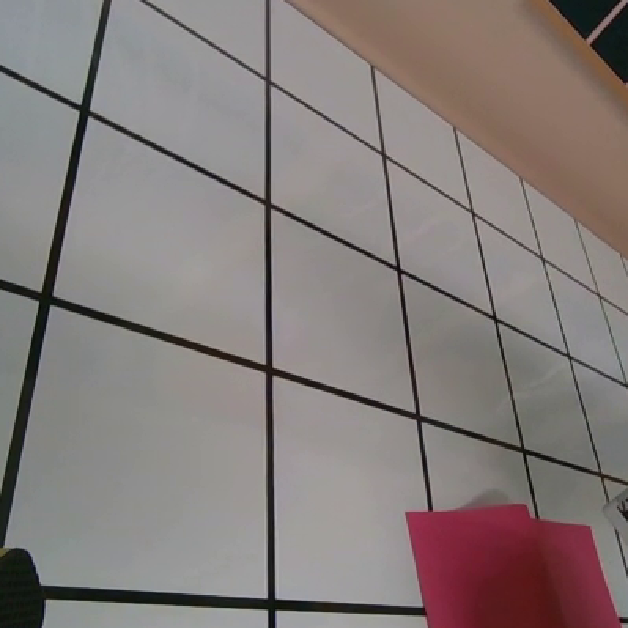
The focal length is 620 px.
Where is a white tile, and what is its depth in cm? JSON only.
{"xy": [139, 491], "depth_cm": 21.9}
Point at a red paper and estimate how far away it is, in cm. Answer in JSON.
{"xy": [513, 584], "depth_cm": 33.8}
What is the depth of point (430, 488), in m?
0.32
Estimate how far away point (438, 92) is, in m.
0.53
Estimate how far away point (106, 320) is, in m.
0.24
